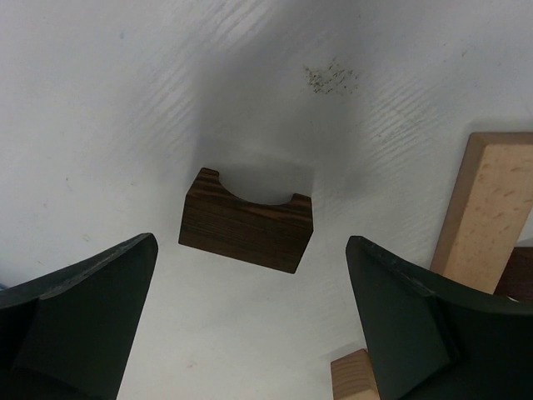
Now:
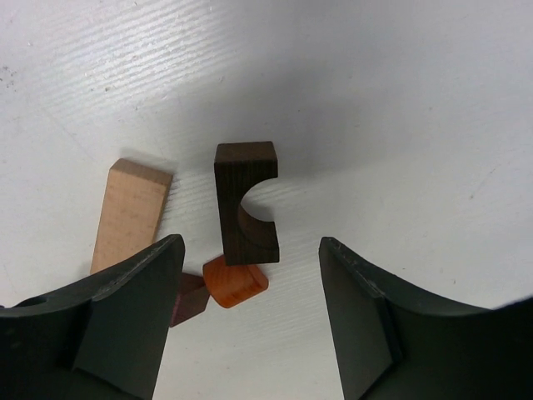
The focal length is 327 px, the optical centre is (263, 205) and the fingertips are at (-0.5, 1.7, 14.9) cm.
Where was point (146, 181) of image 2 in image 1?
[529, 146]
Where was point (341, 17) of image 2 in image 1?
out of view
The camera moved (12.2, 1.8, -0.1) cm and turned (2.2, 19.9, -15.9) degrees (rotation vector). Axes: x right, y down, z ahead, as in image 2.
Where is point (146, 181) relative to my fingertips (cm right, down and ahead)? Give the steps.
Same point in image 1: (529, 146)
Lens distortion: small
With the camera's turn undone = (529, 146) rotated by (-2.2, -19.9, 15.9) degrees = (381, 216)
Shift in x = 381 - 146 = 235 px
Pixels from centre = 381 - 263 = 118 px
Depth = (focal length × move right - pixels from centre × move ahead) / shift = (327 × 12.2 - 118 × (-0.1)) / 235 = (3989.4 - (-11.8)) / 235 = 4001.2 / 235 = 17.0 cm
Right of the camera = (x - centre x) × depth / focal length = (146 - 263) × 17.0 / 327 = -6.1 cm
Down from the camera = (y - centre y) × depth / focal length = (181 - 205) × 17.0 / 327 = -1.2 cm
From the fingertips = (right, down, depth) - fingertips = (-6.1, -1.2, 17.0) - (-0.5, 1.7, 14.9) = (-5.6, -2.9, 2.1) cm
Would closing now pinch that exact spot? no
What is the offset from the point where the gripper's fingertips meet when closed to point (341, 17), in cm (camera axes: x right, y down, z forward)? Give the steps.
Same point in image 1: out of view, so can't triangulate
Depth ≈ 15.0 cm
Right of the camera = (x - centre x) × depth / focal length = (341 - 263) × 15.0 / 327 = 3.6 cm
Down from the camera = (y - centre y) × depth / focal length = (17 - 205) × 15.0 / 327 = -8.6 cm
From the fingertips = (right, down, depth) - fingertips = (3.6, -8.6, 15.0) - (-0.5, 1.7, 14.9) = (4.1, -10.3, 0.1) cm
Would closing now pinch that exact spot? no
